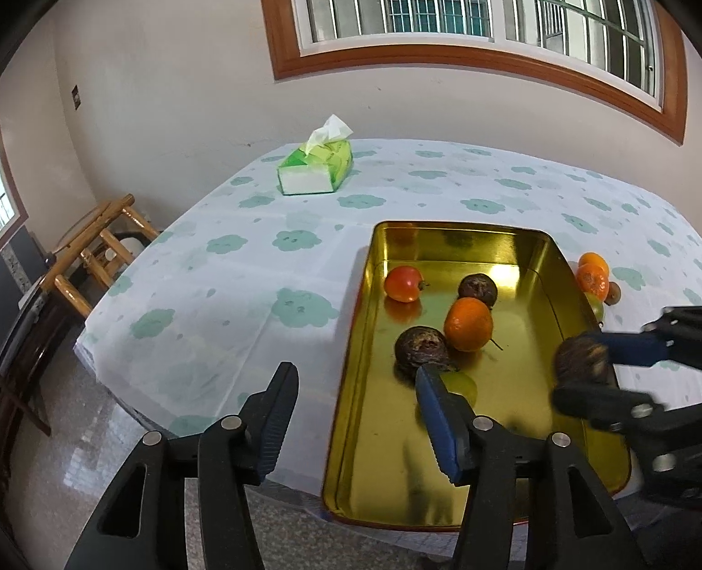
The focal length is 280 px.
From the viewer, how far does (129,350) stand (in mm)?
233

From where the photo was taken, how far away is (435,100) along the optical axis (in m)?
0.69

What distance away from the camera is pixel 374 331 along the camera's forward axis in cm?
22.2

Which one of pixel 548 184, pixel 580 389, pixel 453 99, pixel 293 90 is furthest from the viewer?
pixel 293 90

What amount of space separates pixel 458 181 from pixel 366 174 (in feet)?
0.53

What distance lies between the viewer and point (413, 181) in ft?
1.41

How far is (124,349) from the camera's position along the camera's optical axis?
9.22 inches

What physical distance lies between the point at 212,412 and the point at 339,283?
164 millimetres

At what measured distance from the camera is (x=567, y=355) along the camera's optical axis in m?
0.10

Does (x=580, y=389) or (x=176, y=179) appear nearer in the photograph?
(x=580, y=389)

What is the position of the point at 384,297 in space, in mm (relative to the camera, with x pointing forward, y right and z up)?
(247, 30, -11)

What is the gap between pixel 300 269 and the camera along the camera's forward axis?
29.3 centimetres

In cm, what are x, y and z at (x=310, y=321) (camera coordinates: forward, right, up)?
(23.9, -3.5, -3.2)

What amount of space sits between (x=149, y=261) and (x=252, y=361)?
0.30 meters

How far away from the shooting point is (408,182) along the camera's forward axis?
1.406ft

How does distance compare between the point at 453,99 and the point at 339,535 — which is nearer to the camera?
the point at 339,535

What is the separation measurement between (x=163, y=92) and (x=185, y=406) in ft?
4.69

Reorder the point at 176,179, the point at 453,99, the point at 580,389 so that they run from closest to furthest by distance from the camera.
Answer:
the point at 580,389
the point at 453,99
the point at 176,179

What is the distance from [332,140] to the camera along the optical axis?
0.45 m

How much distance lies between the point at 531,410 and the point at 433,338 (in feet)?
0.30

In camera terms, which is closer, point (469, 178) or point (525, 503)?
point (525, 503)

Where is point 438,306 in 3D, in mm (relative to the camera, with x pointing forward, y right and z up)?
(233, 76, -18)

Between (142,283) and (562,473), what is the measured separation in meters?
0.45
